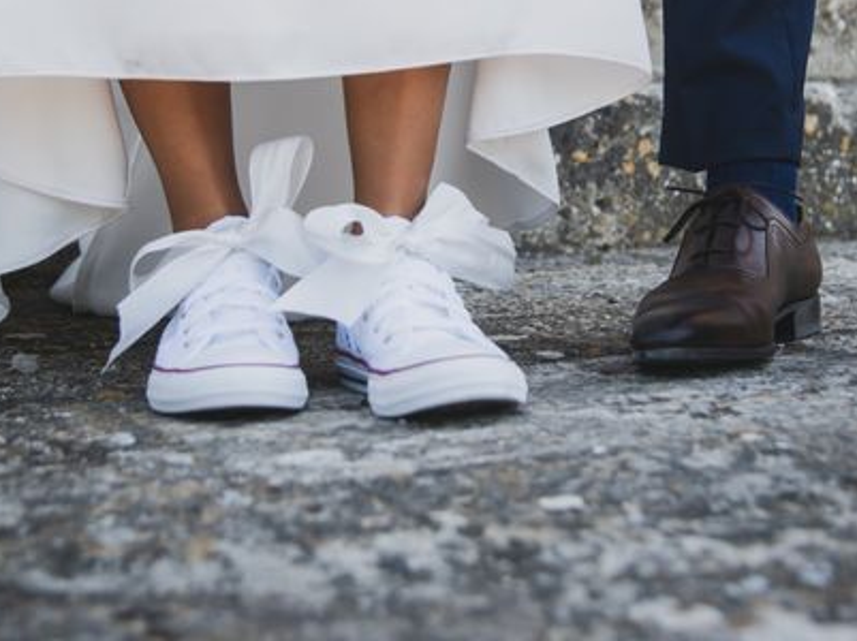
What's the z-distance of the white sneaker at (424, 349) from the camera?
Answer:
1.31 m.
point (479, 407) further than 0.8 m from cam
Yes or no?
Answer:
Yes.
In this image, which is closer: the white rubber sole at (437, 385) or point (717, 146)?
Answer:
The white rubber sole at (437, 385).
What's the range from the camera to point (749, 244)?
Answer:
1.48 m.
